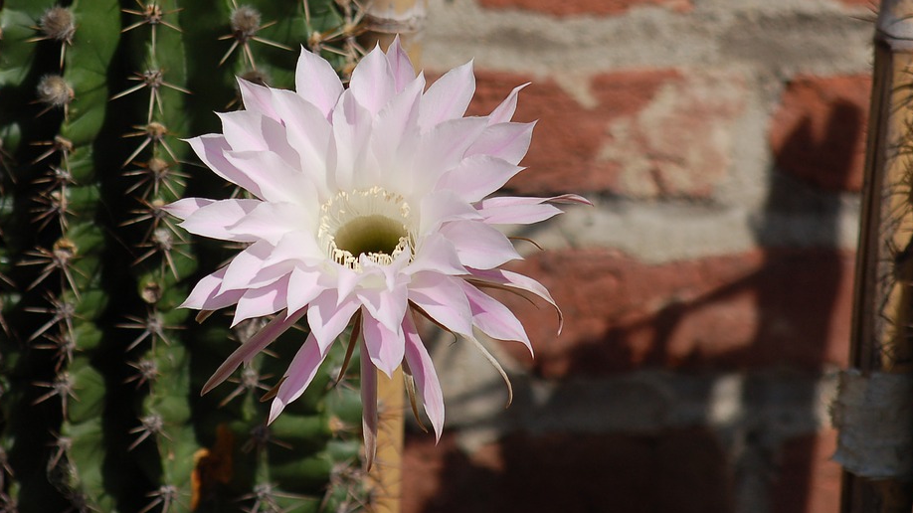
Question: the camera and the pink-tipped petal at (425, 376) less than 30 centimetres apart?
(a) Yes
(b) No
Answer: (b)

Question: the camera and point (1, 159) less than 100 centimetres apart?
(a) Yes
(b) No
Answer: (a)

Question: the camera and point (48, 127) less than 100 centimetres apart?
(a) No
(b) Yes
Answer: (b)

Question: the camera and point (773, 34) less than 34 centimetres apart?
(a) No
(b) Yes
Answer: (a)

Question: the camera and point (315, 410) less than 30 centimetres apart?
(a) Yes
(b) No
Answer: (b)

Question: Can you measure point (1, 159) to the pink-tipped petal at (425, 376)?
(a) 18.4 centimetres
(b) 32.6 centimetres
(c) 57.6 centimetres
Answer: (a)

